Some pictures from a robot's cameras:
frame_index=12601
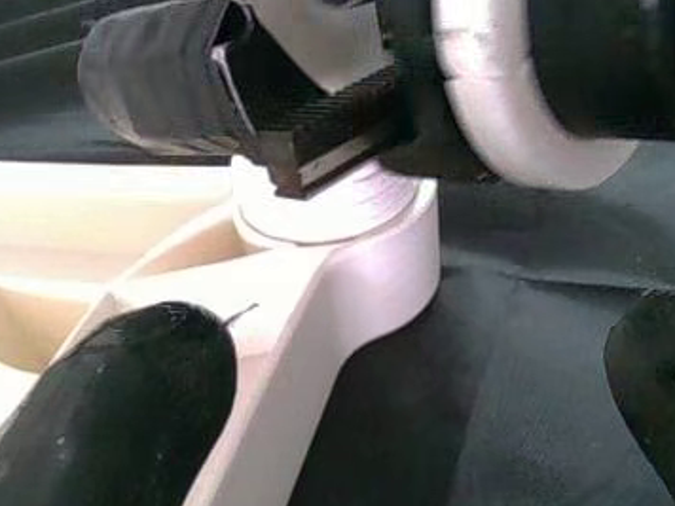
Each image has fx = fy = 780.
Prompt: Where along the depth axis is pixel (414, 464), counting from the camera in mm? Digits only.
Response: 205

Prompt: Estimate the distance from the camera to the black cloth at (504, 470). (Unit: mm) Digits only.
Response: 198

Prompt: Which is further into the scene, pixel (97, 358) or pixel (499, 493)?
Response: pixel (499, 493)

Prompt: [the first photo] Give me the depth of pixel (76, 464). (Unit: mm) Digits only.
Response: 64

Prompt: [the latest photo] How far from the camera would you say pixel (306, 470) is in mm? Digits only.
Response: 209

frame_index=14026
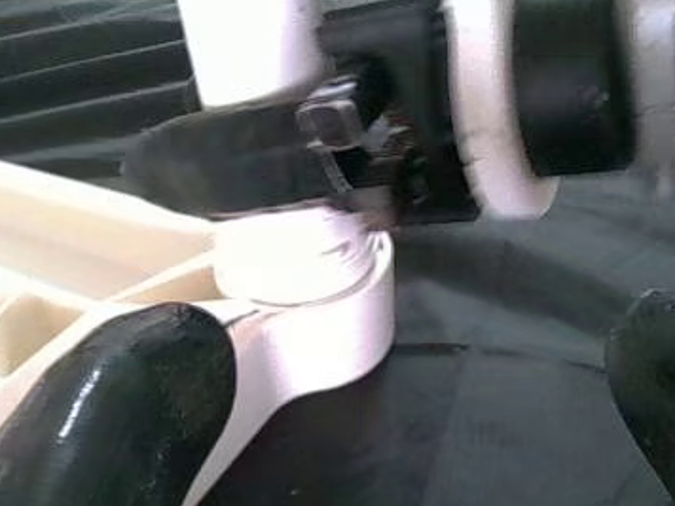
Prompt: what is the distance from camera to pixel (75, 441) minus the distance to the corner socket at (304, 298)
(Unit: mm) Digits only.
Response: -174

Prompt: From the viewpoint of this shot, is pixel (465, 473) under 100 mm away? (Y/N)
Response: N

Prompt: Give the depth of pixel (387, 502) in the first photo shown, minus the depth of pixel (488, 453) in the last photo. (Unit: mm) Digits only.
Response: -39

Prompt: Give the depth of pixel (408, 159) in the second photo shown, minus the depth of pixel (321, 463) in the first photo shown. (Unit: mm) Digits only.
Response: -41

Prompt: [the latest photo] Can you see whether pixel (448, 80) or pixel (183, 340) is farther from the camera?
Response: pixel (448, 80)

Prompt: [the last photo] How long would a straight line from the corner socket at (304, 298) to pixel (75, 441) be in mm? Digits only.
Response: 174

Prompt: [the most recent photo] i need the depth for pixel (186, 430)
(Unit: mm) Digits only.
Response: 85

